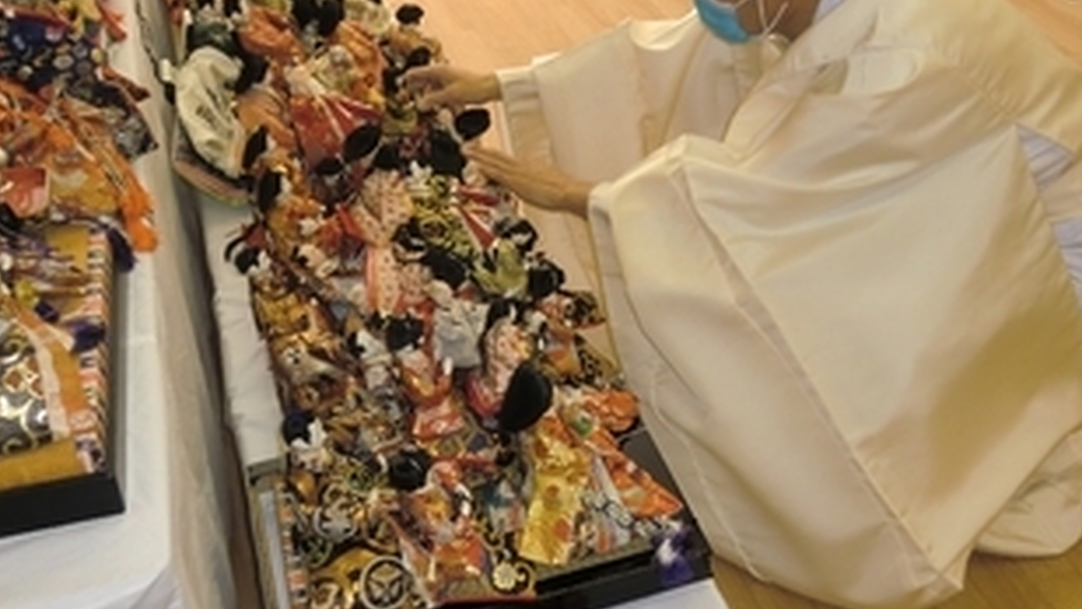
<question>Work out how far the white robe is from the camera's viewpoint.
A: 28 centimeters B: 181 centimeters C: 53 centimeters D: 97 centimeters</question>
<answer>B</answer>
